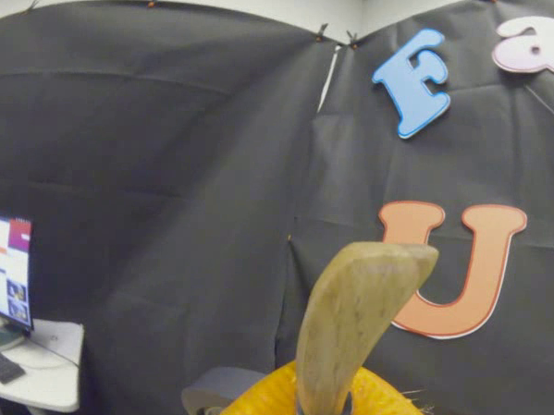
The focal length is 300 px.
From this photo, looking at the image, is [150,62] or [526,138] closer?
[526,138]

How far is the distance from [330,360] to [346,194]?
0.789 meters

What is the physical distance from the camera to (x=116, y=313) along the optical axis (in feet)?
2.729

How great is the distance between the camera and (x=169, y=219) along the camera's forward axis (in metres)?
0.888

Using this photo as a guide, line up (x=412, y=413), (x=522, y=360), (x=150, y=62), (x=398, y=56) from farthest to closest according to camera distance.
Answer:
(x=150, y=62) → (x=398, y=56) → (x=522, y=360) → (x=412, y=413)

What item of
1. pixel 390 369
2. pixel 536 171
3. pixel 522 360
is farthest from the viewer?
pixel 390 369

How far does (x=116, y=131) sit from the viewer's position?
98.8cm

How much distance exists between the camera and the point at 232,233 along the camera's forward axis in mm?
894

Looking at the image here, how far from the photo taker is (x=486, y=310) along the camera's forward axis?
0.422 m

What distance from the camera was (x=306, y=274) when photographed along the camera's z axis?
84.7cm

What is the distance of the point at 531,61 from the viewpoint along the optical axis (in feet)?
1.425

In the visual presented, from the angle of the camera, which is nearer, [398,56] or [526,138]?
[526,138]

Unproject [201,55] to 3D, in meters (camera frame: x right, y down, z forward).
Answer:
(-0.302, -0.657, 1.003)

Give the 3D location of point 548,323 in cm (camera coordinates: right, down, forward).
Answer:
(44.0, 19.8, 31.3)

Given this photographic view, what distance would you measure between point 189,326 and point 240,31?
3.961ft

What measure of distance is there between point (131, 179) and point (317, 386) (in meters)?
1.019

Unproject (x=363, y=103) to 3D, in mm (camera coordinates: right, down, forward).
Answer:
(271, -396, 928)

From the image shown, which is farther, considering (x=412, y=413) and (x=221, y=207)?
(x=221, y=207)

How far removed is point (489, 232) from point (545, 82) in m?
0.407

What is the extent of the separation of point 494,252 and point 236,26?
1239mm

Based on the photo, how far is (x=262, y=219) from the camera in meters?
0.936

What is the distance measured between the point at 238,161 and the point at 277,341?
25.70 inches

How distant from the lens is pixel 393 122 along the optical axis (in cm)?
78.4
